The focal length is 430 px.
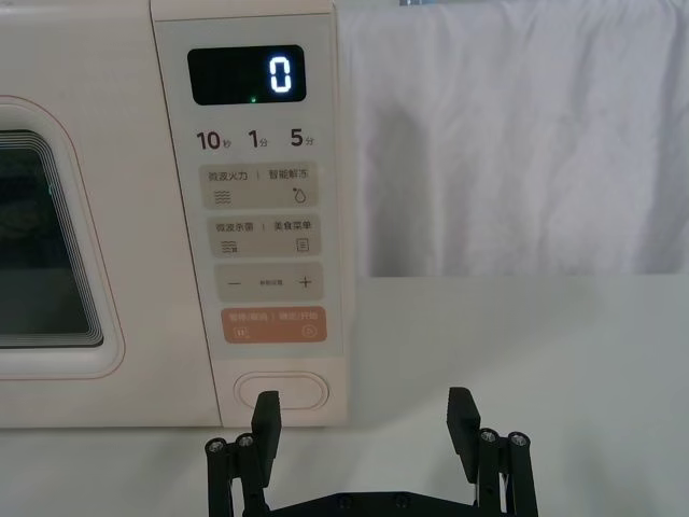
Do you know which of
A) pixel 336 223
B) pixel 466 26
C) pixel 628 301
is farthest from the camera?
pixel 466 26

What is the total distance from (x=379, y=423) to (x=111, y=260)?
0.642 feet

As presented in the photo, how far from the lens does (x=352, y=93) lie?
51.2cm

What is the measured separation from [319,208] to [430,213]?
37.2 cm

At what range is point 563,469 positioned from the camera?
0.823 ft

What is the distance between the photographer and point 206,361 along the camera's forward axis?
249mm

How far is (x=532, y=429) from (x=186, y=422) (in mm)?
226

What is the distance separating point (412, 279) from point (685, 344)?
0.26 metres

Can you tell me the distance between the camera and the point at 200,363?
0.25 meters

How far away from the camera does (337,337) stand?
0.24m

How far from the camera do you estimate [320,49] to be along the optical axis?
0.19m

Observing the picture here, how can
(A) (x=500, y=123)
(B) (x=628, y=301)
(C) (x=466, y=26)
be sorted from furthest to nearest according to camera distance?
(A) (x=500, y=123) > (C) (x=466, y=26) > (B) (x=628, y=301)

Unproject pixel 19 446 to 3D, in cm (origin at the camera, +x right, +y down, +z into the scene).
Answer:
(-21.0, 12.0, 27.3)

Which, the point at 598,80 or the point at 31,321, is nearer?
the point at 31,321

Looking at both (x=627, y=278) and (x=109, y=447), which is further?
(x=627, y=278)

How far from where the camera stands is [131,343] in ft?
0.81

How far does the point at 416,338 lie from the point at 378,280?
0.410 ft

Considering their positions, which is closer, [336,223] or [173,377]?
[336,223]

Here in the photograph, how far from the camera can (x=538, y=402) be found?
0.993 feet

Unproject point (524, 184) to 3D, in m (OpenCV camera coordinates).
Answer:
(0.233, -0.098, 0.542)

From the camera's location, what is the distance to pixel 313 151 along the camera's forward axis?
0.666ft

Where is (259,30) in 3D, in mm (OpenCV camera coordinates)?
(-36, -100, 183)

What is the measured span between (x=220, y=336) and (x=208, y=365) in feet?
0.07
